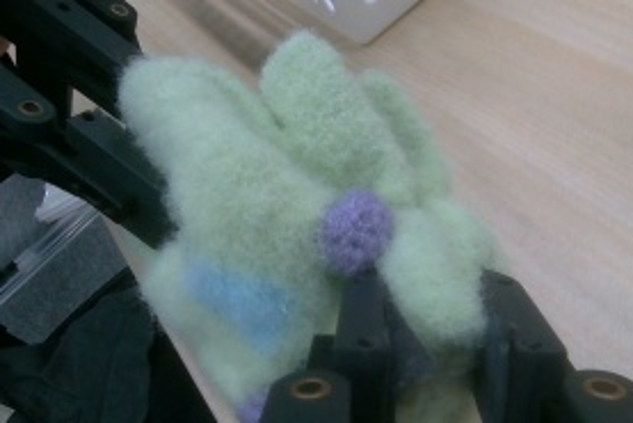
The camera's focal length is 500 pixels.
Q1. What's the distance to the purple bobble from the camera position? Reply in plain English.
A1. Its depth is about 86 millimeters.

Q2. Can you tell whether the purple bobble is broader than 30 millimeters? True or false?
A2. false

